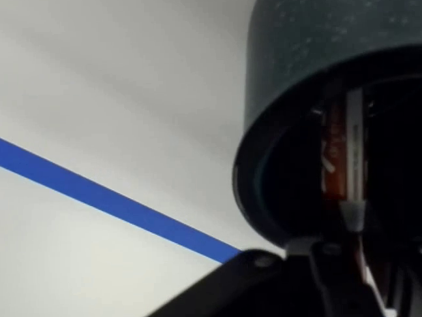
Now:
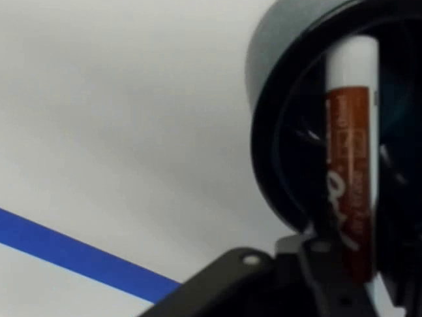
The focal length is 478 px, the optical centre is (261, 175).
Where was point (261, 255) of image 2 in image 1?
on the gripper
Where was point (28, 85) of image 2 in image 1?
out of view
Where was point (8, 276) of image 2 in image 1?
out of view
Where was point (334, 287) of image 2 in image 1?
on the gripper
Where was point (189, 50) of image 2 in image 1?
out of view
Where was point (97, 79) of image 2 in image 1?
out of view
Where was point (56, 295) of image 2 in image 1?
out of view
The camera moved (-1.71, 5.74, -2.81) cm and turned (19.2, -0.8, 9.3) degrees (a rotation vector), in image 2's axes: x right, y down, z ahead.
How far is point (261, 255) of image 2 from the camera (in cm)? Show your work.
Match in image 1: it moves with the camera, so can't triangulate
Depth ≈ 12.3 cm
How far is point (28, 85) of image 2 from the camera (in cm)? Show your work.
Match in image 1: out of view, so can't triangulate
Depth ≈ 24.0 cm
